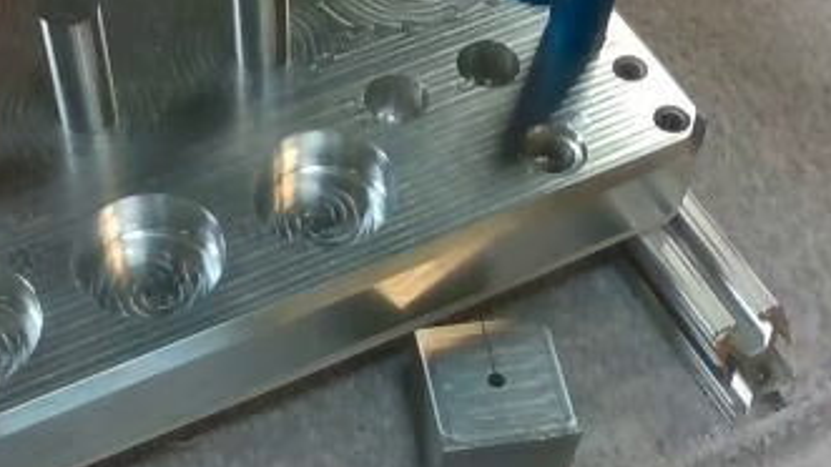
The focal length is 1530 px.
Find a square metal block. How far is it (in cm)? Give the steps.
Location: (498, 428)
Endpoints: (418, 415), (568, 396)
Apparent size = sqrt((568 - 418)^2 + (415 - 396)^2) = 151 px
Actual size ≈ 4.1 cm
Depth = focal length * actual size / apparent size = 1530 * 4.1 / 151 = 41.5 cm
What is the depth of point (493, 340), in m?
0.431
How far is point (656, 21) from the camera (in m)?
0.544
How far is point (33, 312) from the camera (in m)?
0.400
